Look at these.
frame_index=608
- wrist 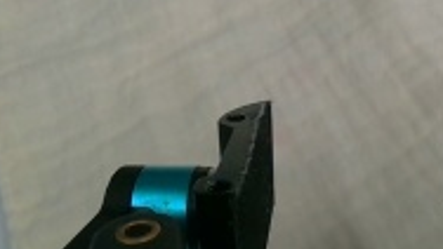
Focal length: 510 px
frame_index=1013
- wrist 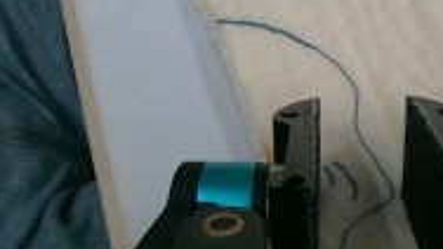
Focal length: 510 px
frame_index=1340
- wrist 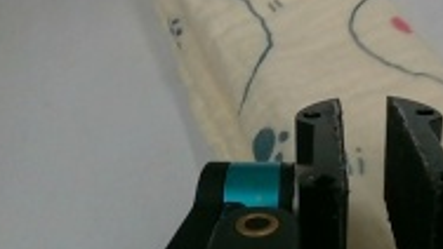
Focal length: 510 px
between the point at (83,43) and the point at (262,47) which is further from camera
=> the point at (83,43)
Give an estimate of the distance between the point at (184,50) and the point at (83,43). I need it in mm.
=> ~62 mm
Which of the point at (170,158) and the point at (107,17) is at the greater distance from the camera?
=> the point at (107,17)
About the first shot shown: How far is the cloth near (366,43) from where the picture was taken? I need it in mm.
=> ~160 mm
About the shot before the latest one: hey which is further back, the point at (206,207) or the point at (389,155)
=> the point at (389,155)
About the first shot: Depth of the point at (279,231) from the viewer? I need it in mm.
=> ~135 mm
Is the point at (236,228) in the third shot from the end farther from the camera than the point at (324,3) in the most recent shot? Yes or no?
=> no
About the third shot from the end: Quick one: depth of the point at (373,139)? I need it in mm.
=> ~142 mm
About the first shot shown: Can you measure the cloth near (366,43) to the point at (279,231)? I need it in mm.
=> ~67 mm
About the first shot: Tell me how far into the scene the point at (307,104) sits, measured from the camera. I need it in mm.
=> ~153 mm
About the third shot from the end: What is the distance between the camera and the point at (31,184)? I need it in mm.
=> ~163 mm
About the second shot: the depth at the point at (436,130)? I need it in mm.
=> ~78 mm
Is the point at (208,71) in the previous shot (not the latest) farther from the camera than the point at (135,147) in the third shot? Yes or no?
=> no
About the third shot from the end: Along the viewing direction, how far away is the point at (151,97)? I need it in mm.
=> ~169 mm
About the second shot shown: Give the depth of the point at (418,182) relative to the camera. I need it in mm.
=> ~83 mm
